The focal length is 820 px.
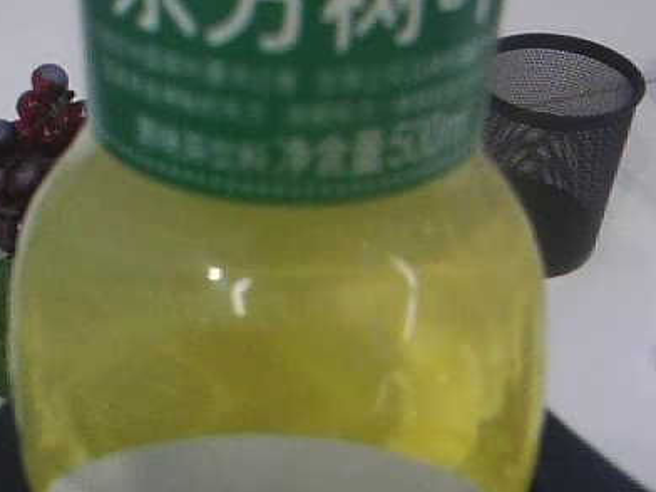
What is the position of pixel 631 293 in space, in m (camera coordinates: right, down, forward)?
(0.158, 0.024, 0.454)

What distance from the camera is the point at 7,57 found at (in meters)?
0.619

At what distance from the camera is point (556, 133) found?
0.394 meters

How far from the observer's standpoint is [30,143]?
0.354 m

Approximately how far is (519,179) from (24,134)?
0.238 meters

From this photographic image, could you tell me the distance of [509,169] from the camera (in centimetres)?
41.5

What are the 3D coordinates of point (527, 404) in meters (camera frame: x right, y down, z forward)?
(0.023, 0.018, 0.101)

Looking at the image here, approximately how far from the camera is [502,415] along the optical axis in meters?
0.098

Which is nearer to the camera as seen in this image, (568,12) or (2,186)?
(2,186)

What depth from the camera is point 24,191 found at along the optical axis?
35.2cm

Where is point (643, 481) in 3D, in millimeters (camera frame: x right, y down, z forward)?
(132, 98, 371)

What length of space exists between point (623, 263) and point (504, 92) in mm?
120

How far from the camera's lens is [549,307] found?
44.4 centimetres

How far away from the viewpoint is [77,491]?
0.287ft

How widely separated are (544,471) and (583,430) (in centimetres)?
31.9

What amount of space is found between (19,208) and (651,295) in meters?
0.324

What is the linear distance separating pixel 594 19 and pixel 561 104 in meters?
0.325

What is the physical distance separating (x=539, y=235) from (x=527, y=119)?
0.069 meters

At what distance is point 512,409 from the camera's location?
3.91 inches
